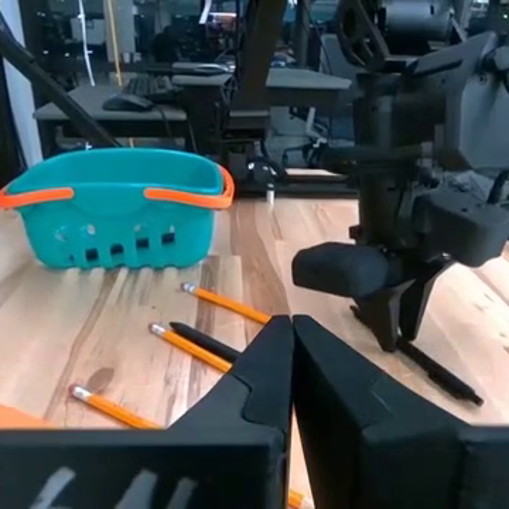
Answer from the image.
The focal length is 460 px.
[request] The black pen located at 188,332 — depth?
[reply] 0.396 m.
[request] How far back from the lens is the teal basket?
[reply] 0.447 m.
[request] Tell me the width of the teal basket in the real world.
[reply] 0.207 m.
[request] Depth estimate for the orange pencil located at 160,331, please.
[reply] 0.397 m.
